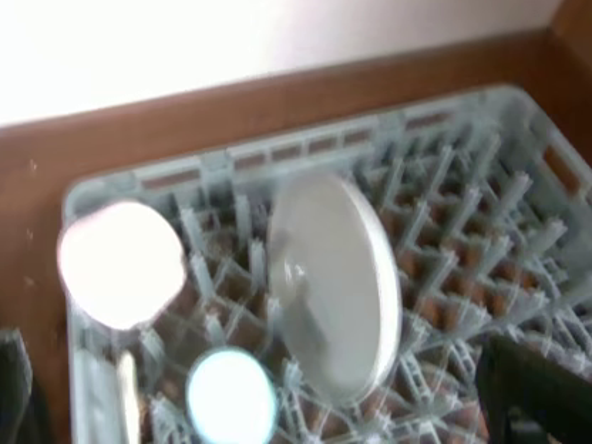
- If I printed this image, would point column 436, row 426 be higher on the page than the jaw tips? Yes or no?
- No
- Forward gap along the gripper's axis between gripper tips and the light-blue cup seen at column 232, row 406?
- Approx. 16.6 cm
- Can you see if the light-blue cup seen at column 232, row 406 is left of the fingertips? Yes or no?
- Yes
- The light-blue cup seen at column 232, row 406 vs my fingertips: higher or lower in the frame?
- Lower
